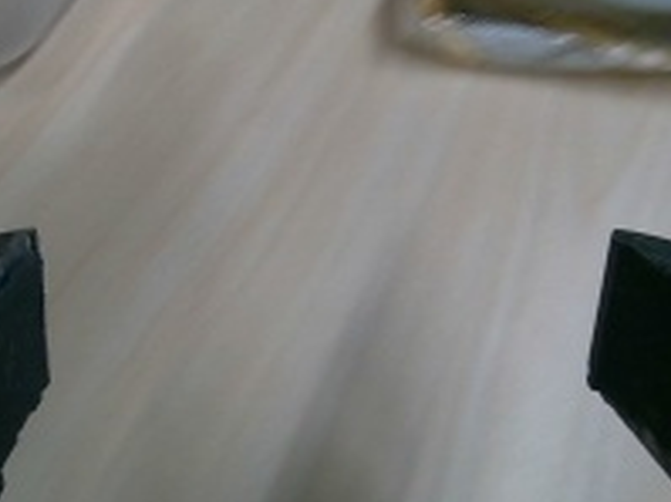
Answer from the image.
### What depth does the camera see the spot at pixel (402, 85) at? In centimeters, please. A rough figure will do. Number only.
19

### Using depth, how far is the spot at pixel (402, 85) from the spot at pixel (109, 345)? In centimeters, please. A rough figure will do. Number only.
10

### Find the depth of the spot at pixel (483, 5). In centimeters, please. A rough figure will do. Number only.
19

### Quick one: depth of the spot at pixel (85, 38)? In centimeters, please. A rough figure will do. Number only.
17

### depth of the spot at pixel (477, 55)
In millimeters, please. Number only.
196

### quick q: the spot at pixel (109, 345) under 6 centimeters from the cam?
no

